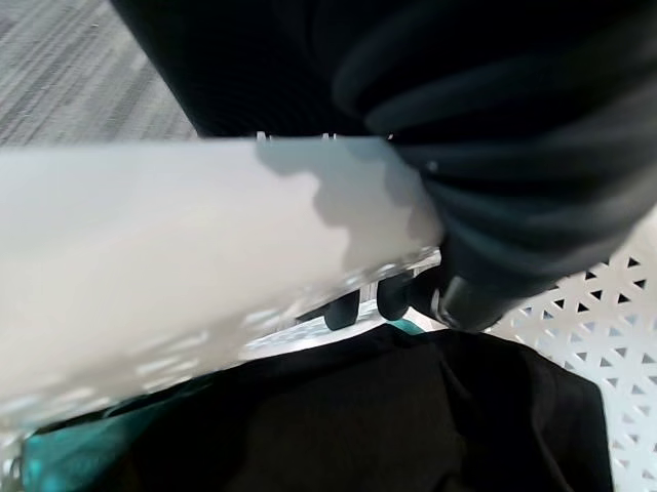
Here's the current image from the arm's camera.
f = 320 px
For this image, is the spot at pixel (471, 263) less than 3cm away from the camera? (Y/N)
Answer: N
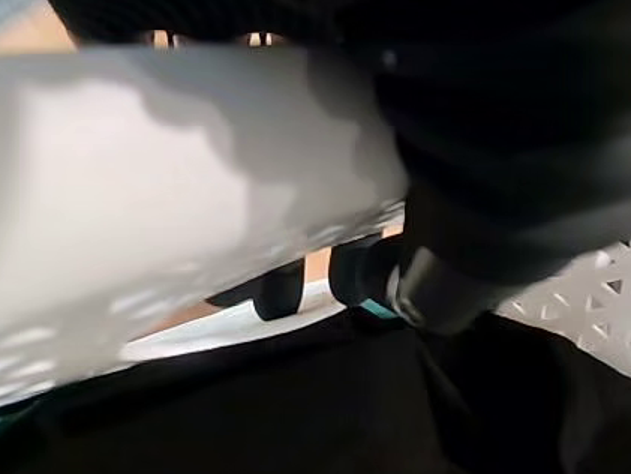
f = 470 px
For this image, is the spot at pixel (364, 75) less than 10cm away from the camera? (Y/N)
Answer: Y
